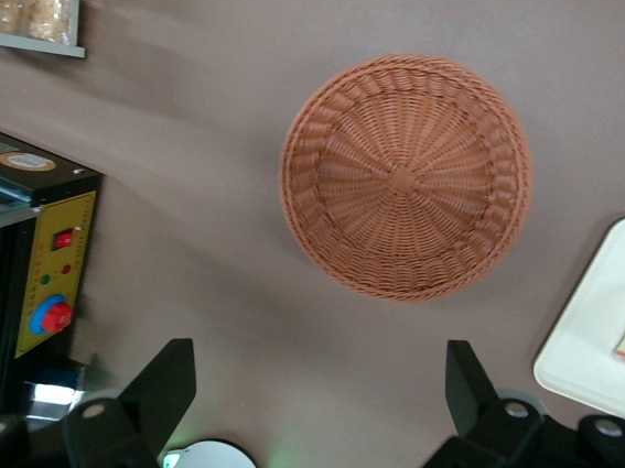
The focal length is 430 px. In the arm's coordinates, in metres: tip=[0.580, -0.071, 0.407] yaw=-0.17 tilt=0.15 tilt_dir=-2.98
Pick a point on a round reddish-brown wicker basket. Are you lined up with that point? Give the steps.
Round reddish-brown wicker basket: pixel (408, 165)
Going straight down, the gripper lands at: (389, 184)
Gap right in the image: about 0.024 m
Gap up in the image: about 0.023 m
Image right, in the arm's axes = (cos(yaw), sin(yaw)) = (cos(-0.17), sin(-0.17)) = (0.986, -0.169)
Image up, in the arm's axes = (-sin(yaw), cos(yaw)) = (0.169, 0.986)
Move = gap right * image right + gap up * image up = 0.024 * (0.986, -0.169) + 0.023 * (0.169, 0.986) = (0.028, 0.019) m
Target = tip + move = (0.580, -0.071) + (0.028, 0.019) = (0.608, -0.052) m
Distance to move = sqrt(0.028^2 + 0.019^2) = 0.034 m
Lined up (within 0.02 m)? 0.034 >= 0.02, so no
